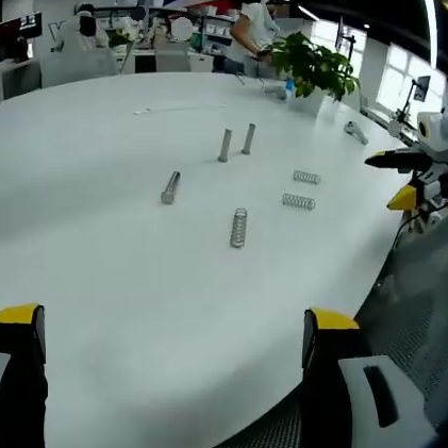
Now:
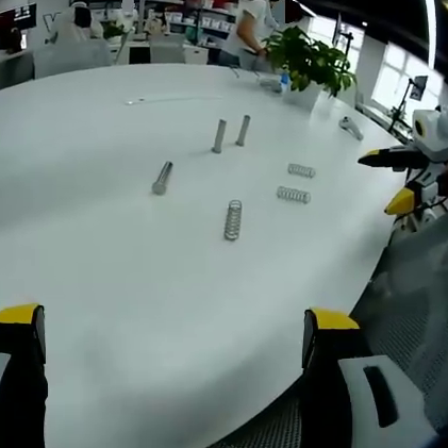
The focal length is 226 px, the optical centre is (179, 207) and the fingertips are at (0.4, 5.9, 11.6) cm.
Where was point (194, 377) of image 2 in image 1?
[195, 382]
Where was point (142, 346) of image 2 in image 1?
[145, 352]
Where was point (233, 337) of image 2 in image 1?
[236, 344]
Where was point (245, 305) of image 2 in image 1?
[249, 312]
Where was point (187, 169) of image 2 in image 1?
[194, 178]
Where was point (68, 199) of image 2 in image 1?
[76, 209]
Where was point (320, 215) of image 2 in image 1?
[325, 221]
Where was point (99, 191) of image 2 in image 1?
[108, 200]
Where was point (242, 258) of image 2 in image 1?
[247, 266]
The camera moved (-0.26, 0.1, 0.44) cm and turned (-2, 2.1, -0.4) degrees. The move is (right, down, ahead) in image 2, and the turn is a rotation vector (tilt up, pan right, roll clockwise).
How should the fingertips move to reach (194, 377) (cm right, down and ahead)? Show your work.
Same point in image 1: (195, 382)
Lens distortion: too large to triangulate
Depth by eye ≈ 13.4 cm
Right of the camera ≈ 1.1 cm
Down from the camera ≈ 12.7 cm
From the fingertips = (right, down, depth) - fingertips = (1.1, 12.7, 13.4) - (0.4, 5.9, 11.6) = (0.7, 6.8, 1.8) cm
Would closing now pinch that exact spot? no
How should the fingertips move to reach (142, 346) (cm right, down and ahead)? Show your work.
Same point in image 1: (145, 352)
Lens distortion: too large to triangulate
Depth by eye ≈ 14.8 cm
Right of the camera ≈ -2.9 cm
Down from the camera ≈ 10.6 cm
From the fingertips = (right, down, depth) - fingertips = (-2.9, 10.6, 14.8) - (0.4, 5.9, 11.6) = (-3.3, 4.7, 3.2) cm
Would closing now pinch that exact spot? no
